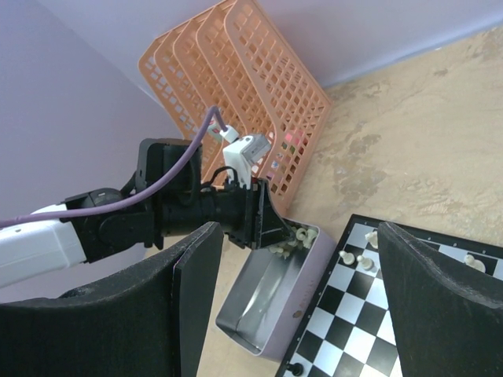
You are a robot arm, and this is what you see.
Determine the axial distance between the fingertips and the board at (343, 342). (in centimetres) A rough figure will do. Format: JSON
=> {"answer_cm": 4}
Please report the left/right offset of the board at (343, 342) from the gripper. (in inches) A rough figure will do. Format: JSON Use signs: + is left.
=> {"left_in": -2}
